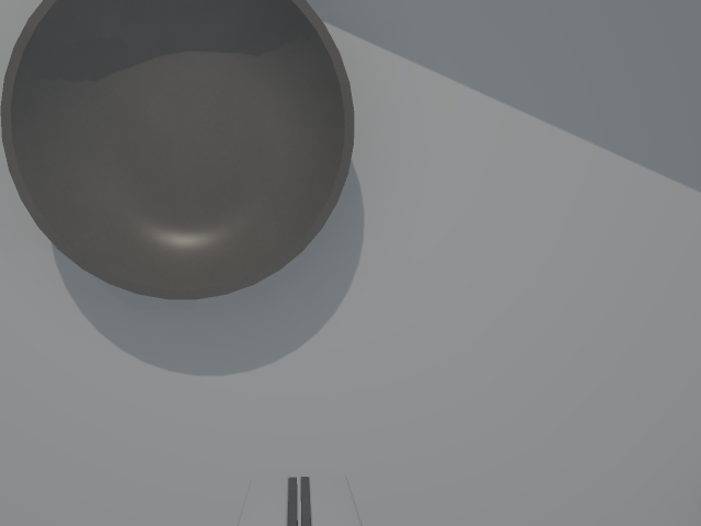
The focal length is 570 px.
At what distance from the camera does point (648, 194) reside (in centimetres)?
21.0

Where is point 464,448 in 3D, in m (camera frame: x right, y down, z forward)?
(0.042, 0.069, 0.214)

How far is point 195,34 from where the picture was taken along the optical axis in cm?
18.3

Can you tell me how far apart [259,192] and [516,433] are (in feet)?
0.423

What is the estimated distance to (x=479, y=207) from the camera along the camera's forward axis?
8.05 inches

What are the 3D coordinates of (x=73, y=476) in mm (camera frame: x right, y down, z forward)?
(-100, 77, 200)

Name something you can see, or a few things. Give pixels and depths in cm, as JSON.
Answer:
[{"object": "bowl", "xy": [177, 137], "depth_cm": 18.7}]

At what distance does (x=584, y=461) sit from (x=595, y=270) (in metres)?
0.072

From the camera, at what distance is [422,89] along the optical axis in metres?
0.198

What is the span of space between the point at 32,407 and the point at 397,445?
0.132 meters

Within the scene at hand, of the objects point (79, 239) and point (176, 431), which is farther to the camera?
point (176, 431)

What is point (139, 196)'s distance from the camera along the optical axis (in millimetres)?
188

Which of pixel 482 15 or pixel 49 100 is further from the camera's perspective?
pixel 482 15

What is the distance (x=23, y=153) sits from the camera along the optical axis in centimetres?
16.8

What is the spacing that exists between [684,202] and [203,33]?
0.177 metres

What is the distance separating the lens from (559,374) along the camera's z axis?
21.4cm

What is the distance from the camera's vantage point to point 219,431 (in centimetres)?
20.4
